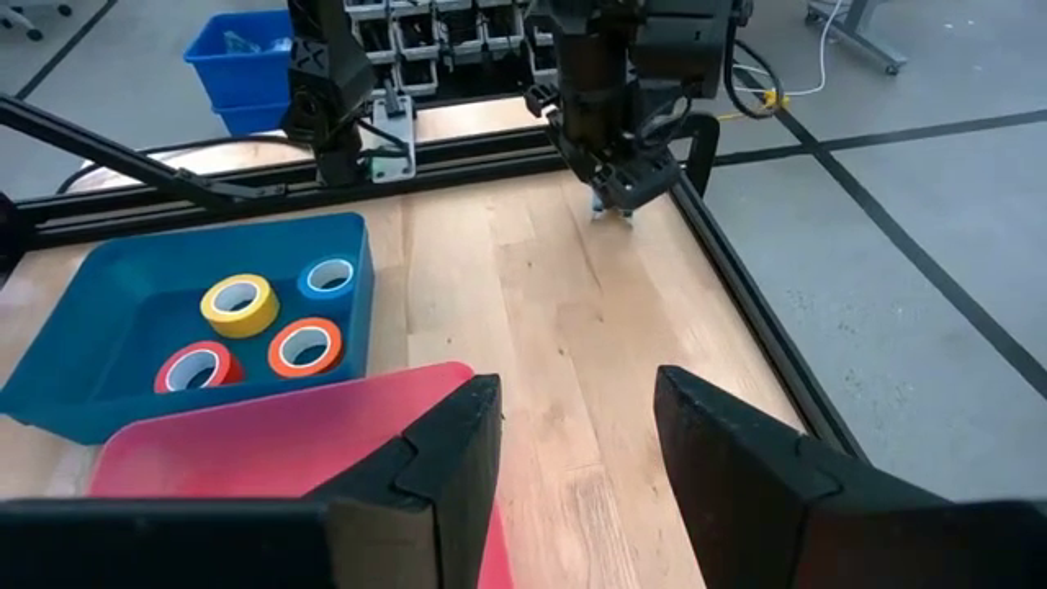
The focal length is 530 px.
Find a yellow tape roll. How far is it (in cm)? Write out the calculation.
Position in the image: (238, 305)
Edge pixels: (225, 279), (253, 334)
Size in pixels = sqrt((253 - 225)^2 + (334 - 279)^2) = 62 px
Physical size ≈ 6.0 cm
Depth = focal length * physical size / size in pixels = 530 * 6.0 / 62 = 51.3 cm
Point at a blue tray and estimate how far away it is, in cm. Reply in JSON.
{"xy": [125, 319], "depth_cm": 50.1}
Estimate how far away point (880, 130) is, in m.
2.16
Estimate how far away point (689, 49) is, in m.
0.37
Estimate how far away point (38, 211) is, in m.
0.59
